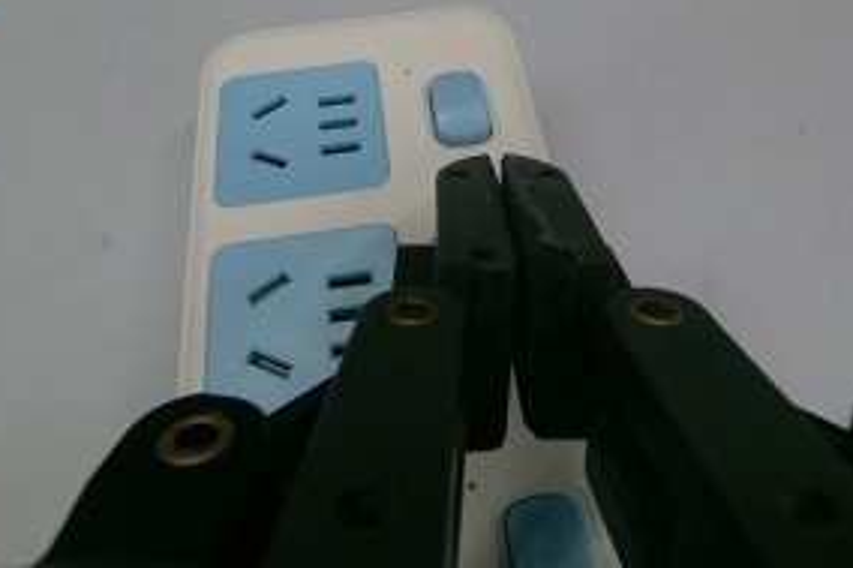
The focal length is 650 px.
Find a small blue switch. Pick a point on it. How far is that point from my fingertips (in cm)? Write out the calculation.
Where the fingertips would meet: pixel (509, 219), depth ≈ 11.2 cm
Small blue switch: pixel (458, 94), depth ≈ 13.6 cm
Forward = object depth - fingertip depth = 13.6 - 11.2 = 2.4 cm
Right of the fingertips ≈ -0.8 cm
Down from the fingertips ≈ -2.5 cm
Distance = sqrt(forward^2 + right^2 + down^2) = sqrt(2.4^2 + (-0.8)^2 + (-2.5)^2) = 3.6 cm
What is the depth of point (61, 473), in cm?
12.8
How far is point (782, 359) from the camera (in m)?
0.134
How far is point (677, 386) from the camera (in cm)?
6.3
